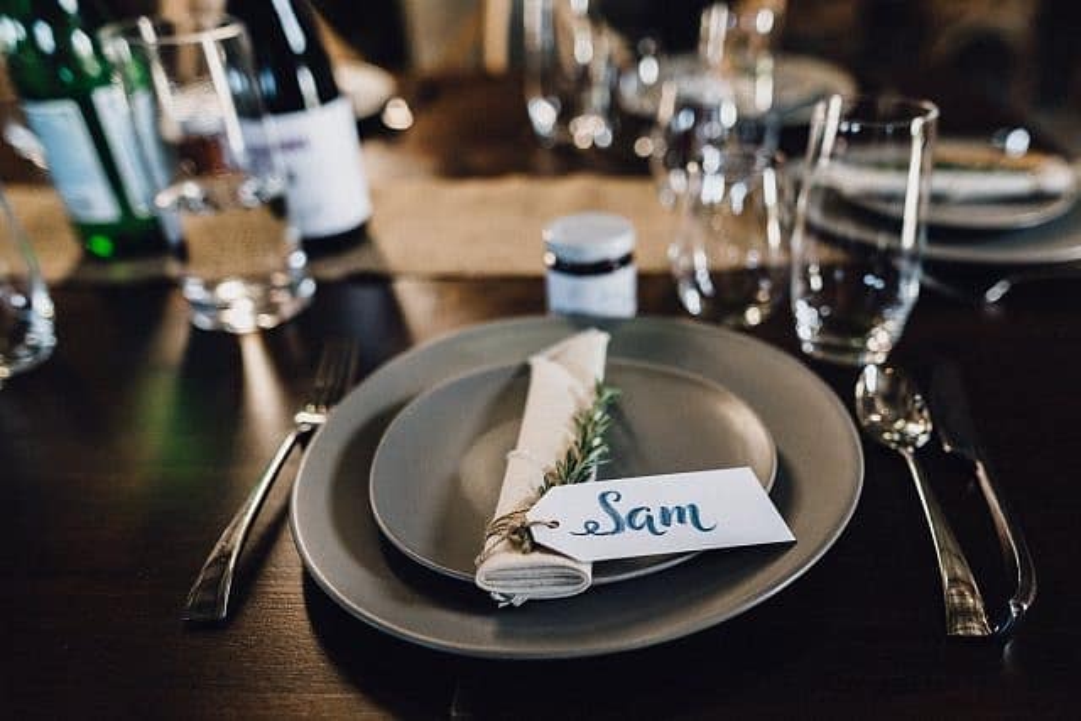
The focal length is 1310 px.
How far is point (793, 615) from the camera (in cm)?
58.5
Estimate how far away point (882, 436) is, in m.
0.689
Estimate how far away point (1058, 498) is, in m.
0.642
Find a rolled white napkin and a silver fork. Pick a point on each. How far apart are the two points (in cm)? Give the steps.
Rolled white napkin: at (531, 461), depth ≈ 63.9 cm
Silver fork: at (240, 525), depth ≈ 64.7 cm
Gap across the image ≈ 14.7 cm
Depth gap = 64.7 − 63.9 = 0.8 cm
Straight-line distance = √(gap across the image² + depth gap²) = √(14.7² + 0.8²) = 14.7 cm
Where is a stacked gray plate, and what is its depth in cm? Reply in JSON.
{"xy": [605, 607], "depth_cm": 56.9}
